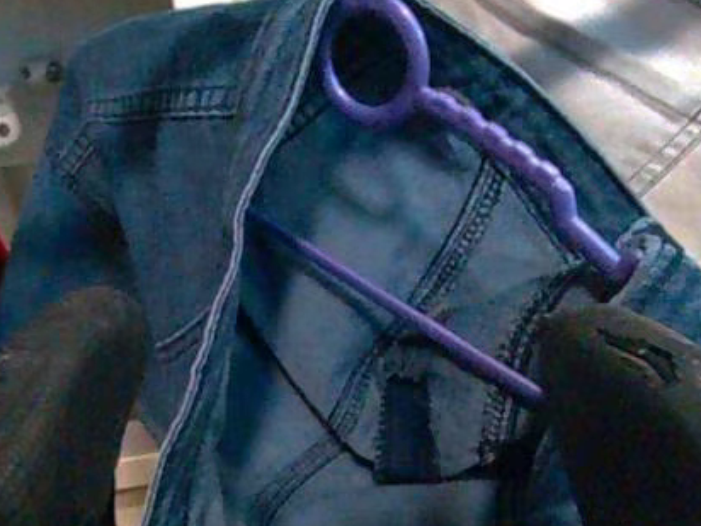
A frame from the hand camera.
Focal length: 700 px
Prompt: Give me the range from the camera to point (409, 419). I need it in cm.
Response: Estimated at 21.3 cm.

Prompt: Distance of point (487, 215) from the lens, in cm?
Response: 21.9 cm or so.

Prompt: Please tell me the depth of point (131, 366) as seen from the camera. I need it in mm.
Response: Its depth is about 93 mm.

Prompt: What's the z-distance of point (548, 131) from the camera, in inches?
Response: The camera is 8.2 in from point (548, 131).

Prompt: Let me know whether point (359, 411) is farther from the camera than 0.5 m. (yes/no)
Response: no

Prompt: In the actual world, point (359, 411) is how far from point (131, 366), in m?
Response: Looks like 0.136 m.

